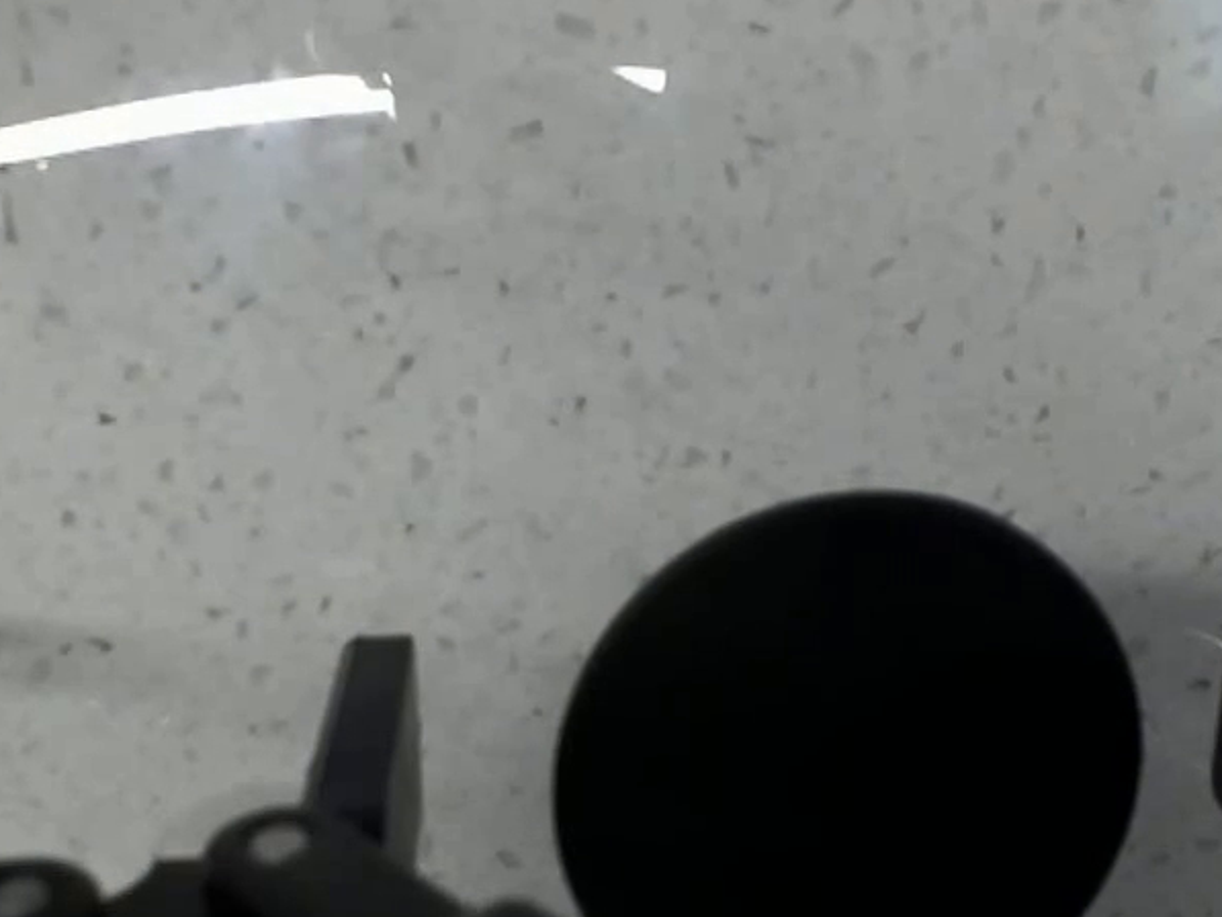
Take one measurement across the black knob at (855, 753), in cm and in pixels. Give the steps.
Real span ≈ 5.7 cm
Edge pixels: (554, 795), (1140, 714)
Span in the image = sqrt((1140 - 554)^2 + (795 - 714)^2) = 592 px
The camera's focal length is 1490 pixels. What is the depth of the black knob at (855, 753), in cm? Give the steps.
Depth = focal length * real span / span in the image = 1490 * 5.7 / 592 = 14.3 cm
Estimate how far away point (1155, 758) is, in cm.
22.0
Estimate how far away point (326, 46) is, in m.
0.184
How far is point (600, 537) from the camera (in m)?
0.204
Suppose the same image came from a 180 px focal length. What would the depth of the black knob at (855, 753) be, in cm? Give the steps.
Depth = focal length * real span / span in the image = 180 * 5.7 / 592 = 1.7 cm
